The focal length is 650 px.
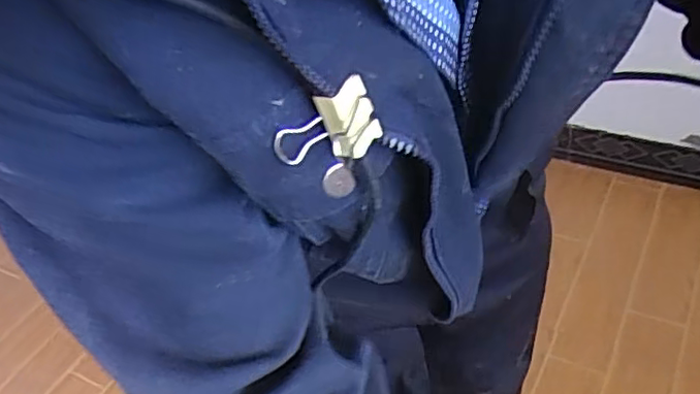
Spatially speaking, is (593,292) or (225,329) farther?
(593,292)

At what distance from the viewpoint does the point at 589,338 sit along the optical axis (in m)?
1.359

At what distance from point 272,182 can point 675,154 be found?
1.548 m

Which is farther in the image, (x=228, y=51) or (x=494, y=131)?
(x=494, y=131)

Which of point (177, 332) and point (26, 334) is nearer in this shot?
point (177, 332)

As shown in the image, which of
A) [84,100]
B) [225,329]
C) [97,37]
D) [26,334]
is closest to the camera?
[97,37]

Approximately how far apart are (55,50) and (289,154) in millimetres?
84

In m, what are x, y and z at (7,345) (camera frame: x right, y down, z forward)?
(-0.814, 0.352, 1.542)

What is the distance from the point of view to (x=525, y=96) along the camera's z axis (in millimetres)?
278

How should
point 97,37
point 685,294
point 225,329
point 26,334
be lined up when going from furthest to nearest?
point 26,334, point 685,294, point 225,329, point 97,37

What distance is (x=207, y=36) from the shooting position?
0.681 feet

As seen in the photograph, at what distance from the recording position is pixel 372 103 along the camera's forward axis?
23.2 cm

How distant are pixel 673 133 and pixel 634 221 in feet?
0.750

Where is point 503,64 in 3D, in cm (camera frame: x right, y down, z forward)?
(6.7, -5.8, 28.3)

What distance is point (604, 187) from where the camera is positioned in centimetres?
162.9

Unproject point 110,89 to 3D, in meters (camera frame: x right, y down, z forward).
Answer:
(-0.083, -0.038, 0.226)

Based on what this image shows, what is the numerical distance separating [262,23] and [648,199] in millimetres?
1588

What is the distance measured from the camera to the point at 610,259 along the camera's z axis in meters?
1.496

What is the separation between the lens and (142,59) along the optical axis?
0.202 metres

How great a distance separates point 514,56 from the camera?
27.2cm

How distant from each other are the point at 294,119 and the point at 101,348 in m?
0.140

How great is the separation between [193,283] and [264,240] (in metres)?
0.036

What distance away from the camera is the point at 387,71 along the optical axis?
0.235 metres
